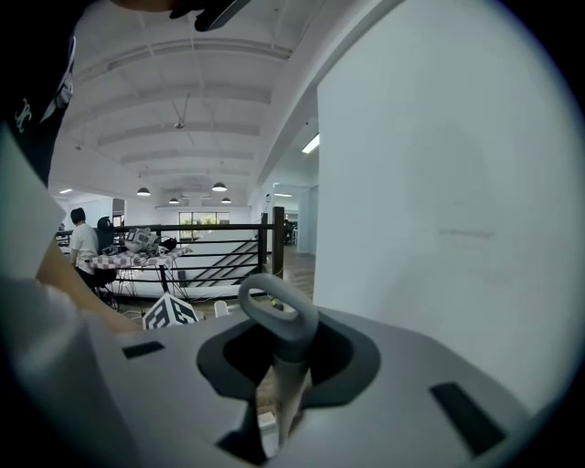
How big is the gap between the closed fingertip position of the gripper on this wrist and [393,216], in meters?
0.459

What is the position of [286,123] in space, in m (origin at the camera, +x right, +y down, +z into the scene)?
(-0.076, -1.206, 1.256)

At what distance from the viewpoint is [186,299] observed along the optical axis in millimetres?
1464

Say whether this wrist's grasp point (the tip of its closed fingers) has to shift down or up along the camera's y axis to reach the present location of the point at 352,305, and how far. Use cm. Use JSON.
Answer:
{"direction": "down", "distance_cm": 27.0}

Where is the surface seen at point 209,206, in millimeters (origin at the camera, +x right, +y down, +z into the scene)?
(-3855, -1330, 5710)

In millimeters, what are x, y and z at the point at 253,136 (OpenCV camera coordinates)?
(-1167, -2877, 3448)

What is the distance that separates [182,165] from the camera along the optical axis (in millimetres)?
4408

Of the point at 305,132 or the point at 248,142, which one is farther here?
the point at 248,142

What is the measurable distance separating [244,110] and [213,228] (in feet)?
9.717

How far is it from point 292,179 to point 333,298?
14.515ft

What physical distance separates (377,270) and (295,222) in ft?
16.388

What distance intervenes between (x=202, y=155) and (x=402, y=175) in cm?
575.9

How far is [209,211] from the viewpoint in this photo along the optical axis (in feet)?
17.472

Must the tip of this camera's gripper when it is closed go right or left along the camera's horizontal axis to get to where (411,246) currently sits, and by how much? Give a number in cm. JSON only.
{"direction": "right", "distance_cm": 36.1}

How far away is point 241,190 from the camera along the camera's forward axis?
594.7cm

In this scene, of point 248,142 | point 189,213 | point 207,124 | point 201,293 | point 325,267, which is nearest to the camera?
point 325,267

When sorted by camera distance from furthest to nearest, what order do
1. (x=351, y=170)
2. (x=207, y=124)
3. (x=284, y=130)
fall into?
(x=207, y=124) > (x=284, y=130) > (x=351, y=170)

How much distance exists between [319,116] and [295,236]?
478.1 centimetres

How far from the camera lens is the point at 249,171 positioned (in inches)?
227.18

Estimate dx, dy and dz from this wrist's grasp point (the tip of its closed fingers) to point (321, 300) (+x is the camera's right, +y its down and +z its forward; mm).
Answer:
(178, 351, 691)

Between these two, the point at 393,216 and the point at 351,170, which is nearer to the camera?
the point at 393,216

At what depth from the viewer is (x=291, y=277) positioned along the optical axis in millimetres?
2647

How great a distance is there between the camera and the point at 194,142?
130.47 inches

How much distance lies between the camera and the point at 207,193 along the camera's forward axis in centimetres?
547.6

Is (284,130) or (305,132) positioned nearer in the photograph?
(284,130)

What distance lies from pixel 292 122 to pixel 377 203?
1387 millimetres

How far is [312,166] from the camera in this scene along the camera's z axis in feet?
14.654
